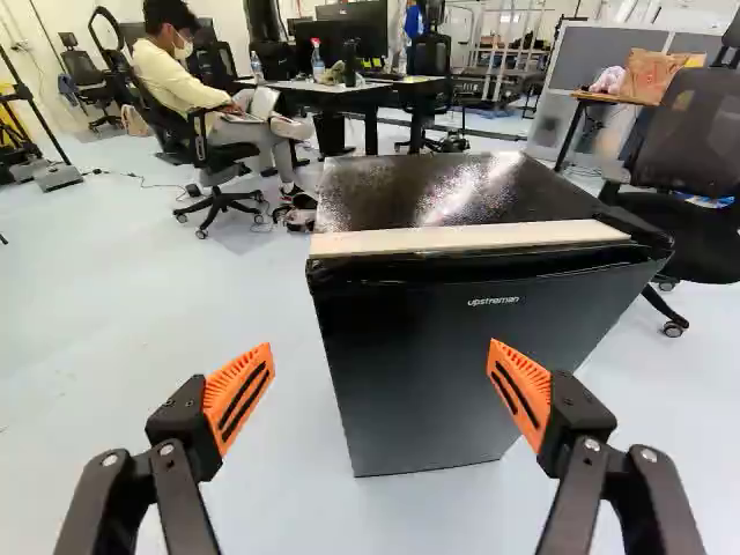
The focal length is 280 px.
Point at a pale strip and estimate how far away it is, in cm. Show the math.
Position in the image: (463, 241)
Endpoints: (309, 245), (617, 229)
Size in the image = √((617 - 309)² + (245 - 229)²) = 308 px
True size ≈ 42.2 cm
Depth = focal length · true size / size in the image = 280 · 42.2 / 308 = 38.4 cm
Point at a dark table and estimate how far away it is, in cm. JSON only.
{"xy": [399, 90], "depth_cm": 184.0}
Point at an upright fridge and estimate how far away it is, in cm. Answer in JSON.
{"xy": [463, 346], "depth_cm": 42.8}
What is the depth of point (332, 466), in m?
0.858
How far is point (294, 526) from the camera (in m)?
0.746
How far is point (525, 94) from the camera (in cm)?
504.8
